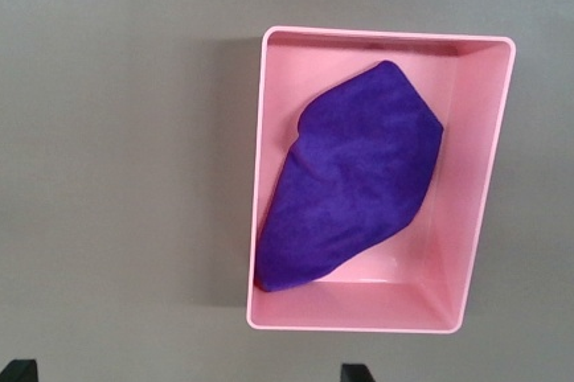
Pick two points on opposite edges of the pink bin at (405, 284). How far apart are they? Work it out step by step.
Real span ≈ 25.2 cm
Edges: (256, 175), (487, 189)
Span in the image = √((487 - 256)² + (189 - 175)²) = 231 px
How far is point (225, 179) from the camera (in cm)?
61.9
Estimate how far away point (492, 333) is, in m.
0.69
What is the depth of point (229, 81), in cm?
58.5
